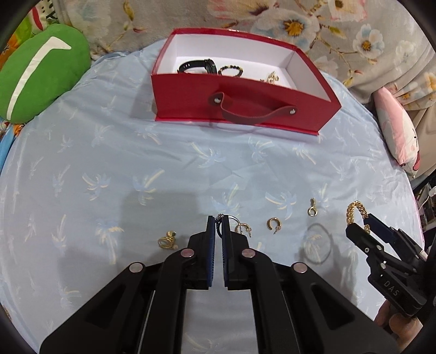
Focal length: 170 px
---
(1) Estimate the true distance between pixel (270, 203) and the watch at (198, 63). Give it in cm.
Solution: ~31.9 centimetres
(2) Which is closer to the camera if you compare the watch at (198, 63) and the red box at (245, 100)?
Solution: the red box
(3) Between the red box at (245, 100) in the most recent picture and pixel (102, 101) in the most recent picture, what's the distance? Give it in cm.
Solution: ~28.6 centimetres
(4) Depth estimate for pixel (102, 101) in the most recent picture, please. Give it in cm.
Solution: ~26.4 centimetres
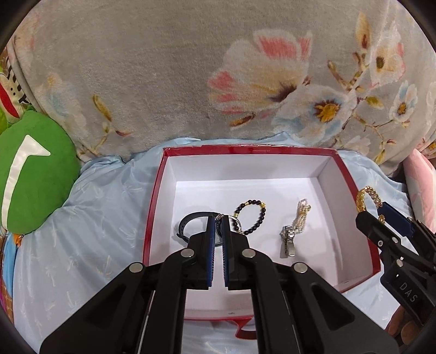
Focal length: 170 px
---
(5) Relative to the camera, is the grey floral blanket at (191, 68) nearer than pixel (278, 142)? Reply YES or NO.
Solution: YES
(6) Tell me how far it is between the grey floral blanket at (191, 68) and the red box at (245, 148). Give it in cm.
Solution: ~16.2 centimetres
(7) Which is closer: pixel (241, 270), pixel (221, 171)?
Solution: pixel (241, 270)
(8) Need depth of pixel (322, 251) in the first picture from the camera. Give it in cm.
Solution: ~19.2 centimetres
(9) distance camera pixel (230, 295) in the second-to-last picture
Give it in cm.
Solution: ~15.3 centimetres
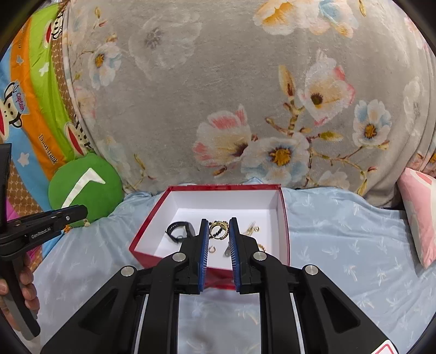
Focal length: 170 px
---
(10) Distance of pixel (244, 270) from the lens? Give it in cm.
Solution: ~7.1 centimetres
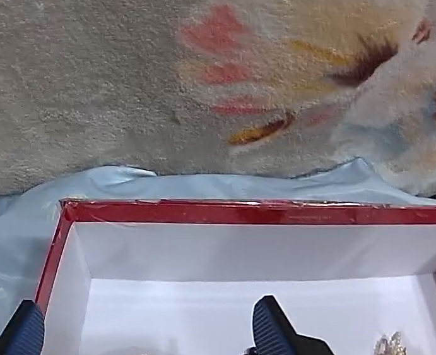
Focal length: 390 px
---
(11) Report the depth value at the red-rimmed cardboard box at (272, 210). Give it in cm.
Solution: ~25.1 centimetres
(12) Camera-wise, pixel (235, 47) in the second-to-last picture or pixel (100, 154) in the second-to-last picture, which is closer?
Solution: pixel (235, 47) in the second-to-last picture
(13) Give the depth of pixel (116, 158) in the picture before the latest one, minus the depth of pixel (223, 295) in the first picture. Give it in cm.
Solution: 42.7 centimetres
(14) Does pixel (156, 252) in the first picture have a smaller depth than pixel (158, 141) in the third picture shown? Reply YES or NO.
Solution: YES
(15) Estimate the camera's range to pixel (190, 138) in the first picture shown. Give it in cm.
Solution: ~24.7 centimetres
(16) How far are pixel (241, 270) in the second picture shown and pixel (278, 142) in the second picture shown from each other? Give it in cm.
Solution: ~34.5 centimetres
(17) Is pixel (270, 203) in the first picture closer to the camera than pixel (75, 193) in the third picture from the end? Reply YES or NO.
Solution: YES
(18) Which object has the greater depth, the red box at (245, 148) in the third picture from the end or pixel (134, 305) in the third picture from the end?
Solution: the red box at (245, 148) in the third picture from the end
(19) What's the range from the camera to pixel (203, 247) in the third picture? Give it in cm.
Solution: ~8.8 centimetres
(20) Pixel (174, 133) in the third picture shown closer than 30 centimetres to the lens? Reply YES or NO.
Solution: NO
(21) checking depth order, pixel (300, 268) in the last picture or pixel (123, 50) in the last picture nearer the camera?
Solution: pixel (123, 50) in the last picture
